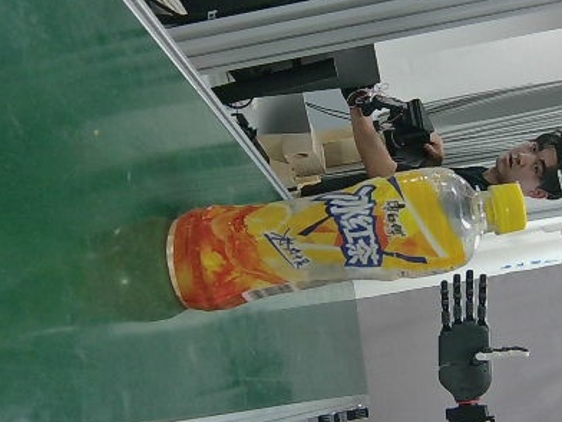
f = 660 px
farther item, the point at (327, 42) vs the point at (108, 378): point at (327, 42)
the point at (538, 283)–the point at (273, 350) distance (centimetres): 124
estimated 3D distance, the point at (327, 42) to the point at (531, 172) (centimetres): 139
